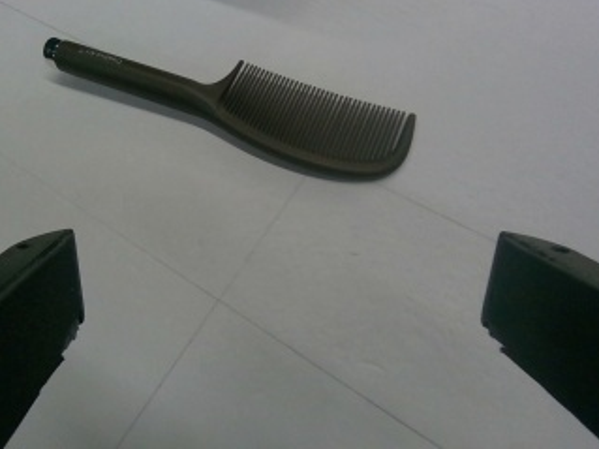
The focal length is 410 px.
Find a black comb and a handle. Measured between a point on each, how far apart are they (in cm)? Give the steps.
Black comb: at (337, 134), depth ≈ 21.7 cm
Handle: at (102, 68), depth ≈ 23.7 cm
Gap in the image plane ≈ 13.9 cm
Depth gap = 23.7 − 21.7 = 2.0 cm
Straight-line distance = √(gap in the image plane² + depth gap²) = √(13.9² + 2.0²) = 14.0 cm
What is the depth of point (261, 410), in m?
0.172
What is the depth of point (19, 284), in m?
0.069
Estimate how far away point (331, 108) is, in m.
0.225
